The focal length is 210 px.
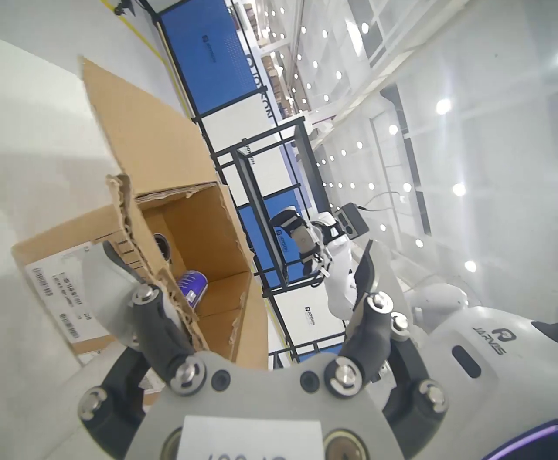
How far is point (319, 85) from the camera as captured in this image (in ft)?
16.419

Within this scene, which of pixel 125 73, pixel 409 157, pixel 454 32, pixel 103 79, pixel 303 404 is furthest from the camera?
pixel 409 157

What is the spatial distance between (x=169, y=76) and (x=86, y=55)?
169.4cm

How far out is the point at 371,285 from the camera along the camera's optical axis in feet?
0.312

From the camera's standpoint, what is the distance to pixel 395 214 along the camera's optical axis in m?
5.526

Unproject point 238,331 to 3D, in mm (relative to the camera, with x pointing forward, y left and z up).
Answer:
(321, 43, -151)

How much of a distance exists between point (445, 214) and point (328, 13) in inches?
200.55

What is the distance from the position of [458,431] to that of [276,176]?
3.108 meters

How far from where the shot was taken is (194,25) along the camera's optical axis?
8.902 ft

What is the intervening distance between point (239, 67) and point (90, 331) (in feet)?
11.691

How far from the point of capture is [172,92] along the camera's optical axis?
105.62 inches

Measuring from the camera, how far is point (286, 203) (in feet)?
10.581

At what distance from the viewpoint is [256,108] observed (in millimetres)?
2945

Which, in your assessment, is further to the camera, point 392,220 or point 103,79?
point 392,220

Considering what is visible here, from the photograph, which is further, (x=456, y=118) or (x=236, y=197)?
(x=456, y=118)

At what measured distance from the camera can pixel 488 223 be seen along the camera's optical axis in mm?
3896

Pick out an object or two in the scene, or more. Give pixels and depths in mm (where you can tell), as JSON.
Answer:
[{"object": "can", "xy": [194, 284]}, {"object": "box", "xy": [204, 227], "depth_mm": 491}]

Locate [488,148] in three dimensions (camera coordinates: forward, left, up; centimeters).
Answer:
(365.8, -424.3, 163.9)
